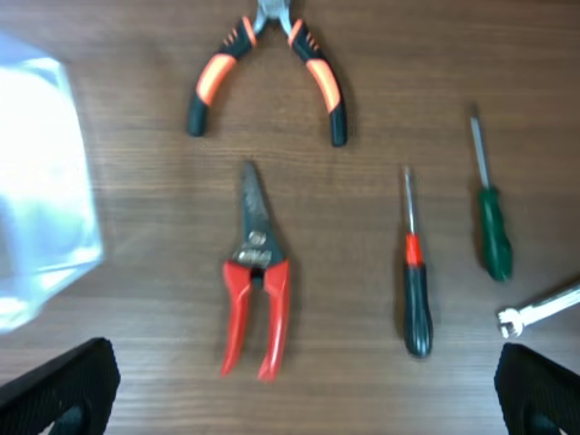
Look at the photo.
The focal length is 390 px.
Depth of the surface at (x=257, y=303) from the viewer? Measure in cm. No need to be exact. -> 32
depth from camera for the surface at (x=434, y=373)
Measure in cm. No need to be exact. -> 32
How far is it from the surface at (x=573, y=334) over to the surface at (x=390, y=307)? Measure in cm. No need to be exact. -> 15
